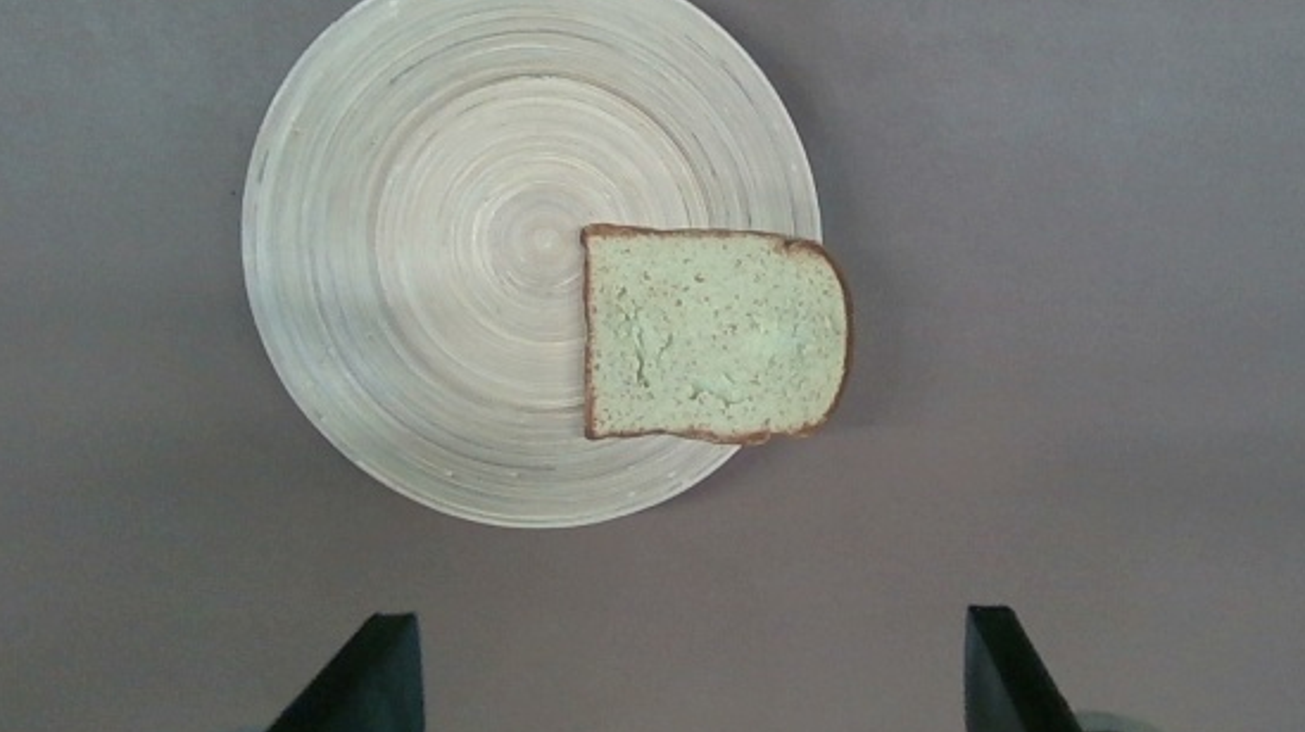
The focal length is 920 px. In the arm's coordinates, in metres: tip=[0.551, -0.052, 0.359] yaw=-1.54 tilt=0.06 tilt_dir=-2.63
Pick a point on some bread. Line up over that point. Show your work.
Bread: at (714, 326)
Where the gripper would land: (719, 313)
Offset right in the image ≈ -0.002 m
Offset up in the image ≈ -0.007 m
Image right, in the arm's axes = (cos(yaw), sin(yaw)) = (cos(-1.54), sin(-1.54)) = (0.031, -1.000)
Image up, in the arm's axes = (-sin(yaw), cos(yaw)) = (1.000, 0.031)
Move = offset right * image right + offset up * image up = -0.002 * (0.031, -1.000) + (-0.007) * (1.000, 0.031) = (-0.007, 0.002) m
New position = tip + move = (0.551, -0.052) + (-0.007, 0.002) = (0.544, -0.050) m
Distance to move = sqrt((-0.007)^2 + 0.002^2) = 0.007 m
Lined up before moving (within 0.02 m)? 0.007 < 0.02, so yes
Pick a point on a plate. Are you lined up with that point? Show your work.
Plate: at (502, 103)
Where the gripper would land: (719, 313)
Offset right in the image ≈ -0.114 m
Offset up in the image ≈ 0.112 m
Image right, in the arm's axes = (cos(yaw), sin(yaw)) = (cos(-1.54), sin(-1.54)) = (0.031, -1.000)
Image up, in the arm's axes = (-sin(yaw), cos(yaw)) = (1.000, 0.031)
Move = offset right * image right + offset up * image up = -0.114 * (0.031, -1.000) + 0.112 * (1.000, 0.031) = (0.108, 0.117) m
New position = tip + move = (0.551, -0.052) + (0.108, 0.117) = (0.659, 0.065) m
Distance to move = sqrt(0.108^2 + 0.117^2) = 0.159 m
Lined up (within 0.02 m)? 0.159 >= 0.02, so no
